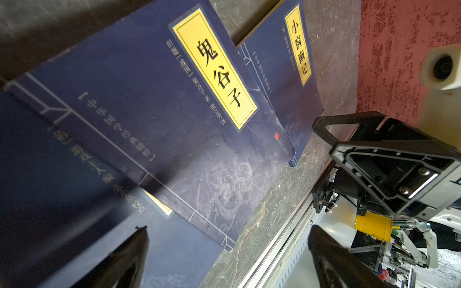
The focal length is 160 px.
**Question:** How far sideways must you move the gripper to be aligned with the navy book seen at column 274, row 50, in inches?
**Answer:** It's 2.3 inches to the right.

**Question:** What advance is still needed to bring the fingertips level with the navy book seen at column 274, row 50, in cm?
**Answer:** About 15.7 centimeters, forward only.

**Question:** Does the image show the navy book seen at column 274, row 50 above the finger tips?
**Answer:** Yes.

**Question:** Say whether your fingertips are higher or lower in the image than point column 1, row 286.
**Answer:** The fingertips are higher in the image.

